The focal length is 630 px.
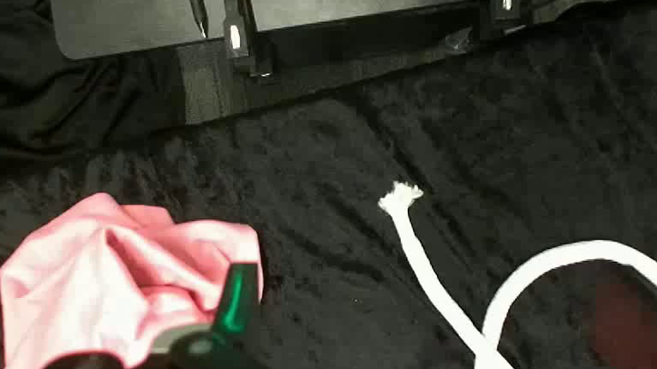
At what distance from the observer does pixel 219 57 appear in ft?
4.63

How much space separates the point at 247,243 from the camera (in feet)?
1.58

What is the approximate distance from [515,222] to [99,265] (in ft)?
0.99

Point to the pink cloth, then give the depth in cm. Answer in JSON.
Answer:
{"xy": [120, 271], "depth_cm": 41.4}

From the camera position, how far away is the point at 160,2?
583 mm

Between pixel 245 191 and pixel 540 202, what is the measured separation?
228 mm

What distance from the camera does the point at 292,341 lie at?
0.51 meters

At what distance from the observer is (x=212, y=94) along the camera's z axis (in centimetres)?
140.8

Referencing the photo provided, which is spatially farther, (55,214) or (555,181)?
(55,214)

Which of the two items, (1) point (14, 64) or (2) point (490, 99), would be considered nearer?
(2) point (490, 99)

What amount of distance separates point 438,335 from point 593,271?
4.88 inches

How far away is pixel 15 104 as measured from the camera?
142.0cm

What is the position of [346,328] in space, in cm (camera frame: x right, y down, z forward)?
(1.4, 11.5, 50.1)

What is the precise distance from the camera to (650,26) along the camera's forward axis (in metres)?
0.46

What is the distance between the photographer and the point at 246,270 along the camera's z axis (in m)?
0.15

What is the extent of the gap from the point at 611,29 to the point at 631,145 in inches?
3.39

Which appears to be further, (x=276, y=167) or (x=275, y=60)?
(x=275, y=60)

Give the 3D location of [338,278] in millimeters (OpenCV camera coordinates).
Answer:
(8, 75, 497)
